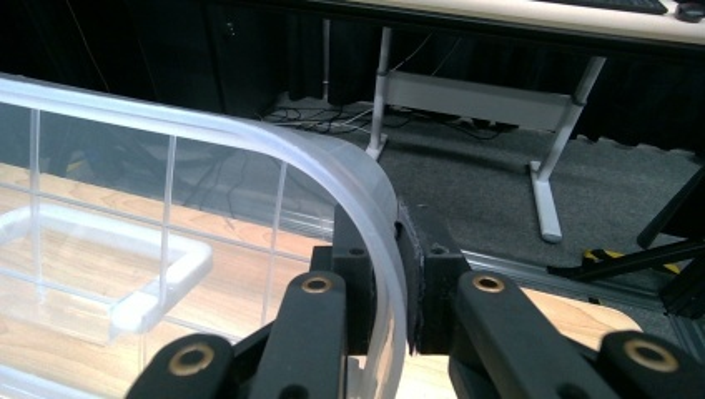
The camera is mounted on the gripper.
Depth of the spot at (x=684, y=208) from the viewer (metres)?
0.99
What distance is the spot at (x=145, y=57) from the camera at (metres)?
1.33
Work out how far the spot at (x=364, y=120) is from the camera's viewpoint. I need it in metres.
1.93
